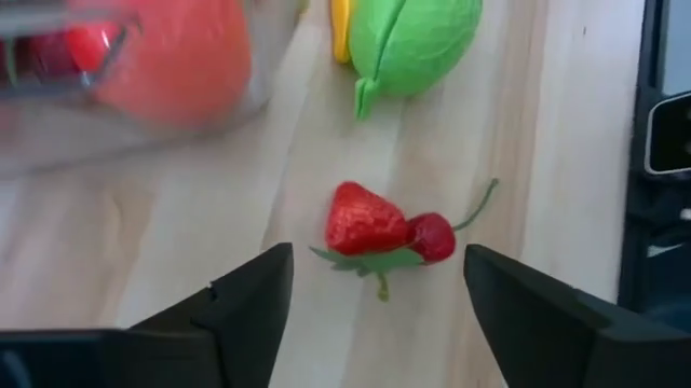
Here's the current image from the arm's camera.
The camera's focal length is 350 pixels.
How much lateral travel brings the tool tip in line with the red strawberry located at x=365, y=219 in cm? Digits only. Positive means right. -0.4
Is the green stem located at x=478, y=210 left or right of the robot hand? right
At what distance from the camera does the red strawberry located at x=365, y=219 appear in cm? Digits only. 13.3
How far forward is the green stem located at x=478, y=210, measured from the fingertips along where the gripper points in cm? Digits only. 6.2
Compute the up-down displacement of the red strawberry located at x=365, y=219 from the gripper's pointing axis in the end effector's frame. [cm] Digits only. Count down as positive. -0.2
